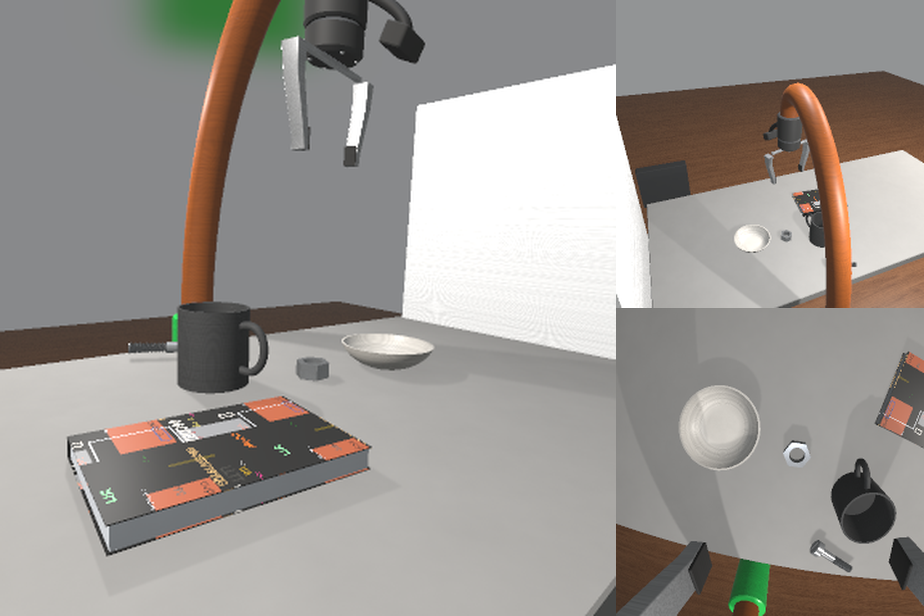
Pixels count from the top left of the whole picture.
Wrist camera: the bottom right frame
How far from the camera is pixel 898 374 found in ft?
1.075

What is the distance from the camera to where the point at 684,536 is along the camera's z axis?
45.6cm

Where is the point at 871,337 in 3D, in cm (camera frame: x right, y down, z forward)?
(15.4, -20.9, 32.7)

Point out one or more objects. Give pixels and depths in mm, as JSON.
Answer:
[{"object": "nut", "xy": [797, 462], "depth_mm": 379}, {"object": "bolt", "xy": [819, 550], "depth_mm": 405}, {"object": "bowl", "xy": [720, 428], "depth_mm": 386}, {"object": "mug", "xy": [865, 510], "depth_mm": 402}]

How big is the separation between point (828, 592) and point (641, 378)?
1639 millimetres

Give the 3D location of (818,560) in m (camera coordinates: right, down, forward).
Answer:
(0.097, 0.200, 0.445)

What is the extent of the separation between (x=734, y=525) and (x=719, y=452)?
0.145 m

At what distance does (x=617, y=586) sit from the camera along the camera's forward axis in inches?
64.62

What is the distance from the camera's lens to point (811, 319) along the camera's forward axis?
330mm

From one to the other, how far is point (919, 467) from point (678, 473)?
17.49 inches

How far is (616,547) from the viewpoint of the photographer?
1.502 metres

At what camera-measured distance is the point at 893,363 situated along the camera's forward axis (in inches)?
13.15

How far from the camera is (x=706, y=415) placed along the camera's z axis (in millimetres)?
382

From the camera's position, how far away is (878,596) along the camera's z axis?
1432 mm
